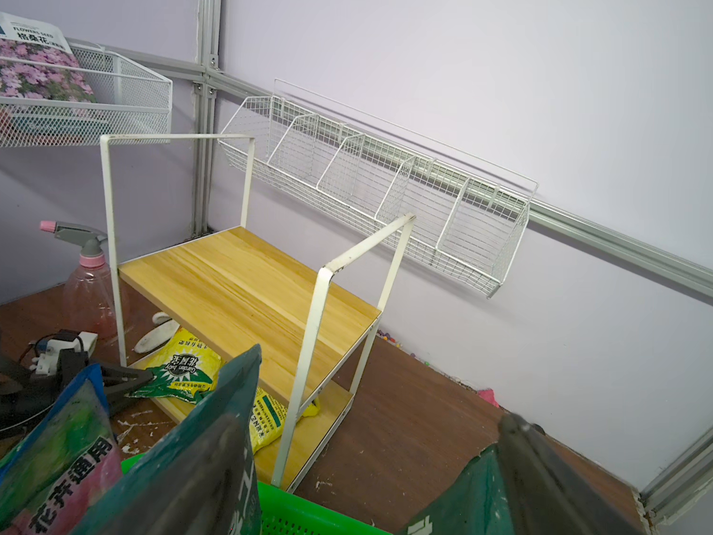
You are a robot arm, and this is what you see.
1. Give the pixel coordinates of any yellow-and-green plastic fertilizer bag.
(179, 369)
